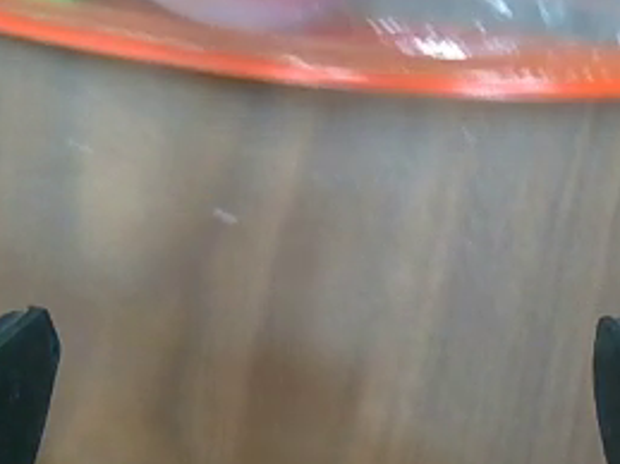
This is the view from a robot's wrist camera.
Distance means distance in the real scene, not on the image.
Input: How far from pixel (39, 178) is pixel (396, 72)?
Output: About 4.3 inches apart.
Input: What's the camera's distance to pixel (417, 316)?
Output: That's 11.5 inches.
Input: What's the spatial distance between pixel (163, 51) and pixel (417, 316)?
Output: 4.4 inches or so.
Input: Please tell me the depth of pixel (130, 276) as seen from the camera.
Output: Around 11.2 inches.
